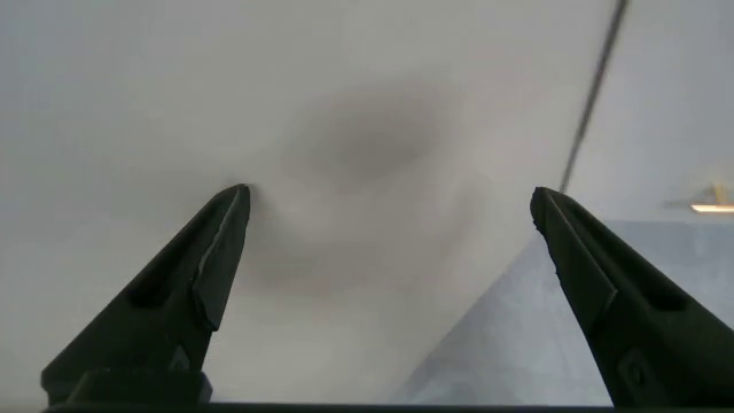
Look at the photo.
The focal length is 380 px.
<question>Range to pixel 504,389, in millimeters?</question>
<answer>606 mm from the camera.</answer>
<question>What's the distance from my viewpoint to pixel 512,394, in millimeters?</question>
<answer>599 mm from the camera.</answer>
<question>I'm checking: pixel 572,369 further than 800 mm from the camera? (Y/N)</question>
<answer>N</answer>
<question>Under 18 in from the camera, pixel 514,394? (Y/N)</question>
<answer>N</answer>
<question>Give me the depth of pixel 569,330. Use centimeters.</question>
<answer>That's 60.9 cm.</answer>
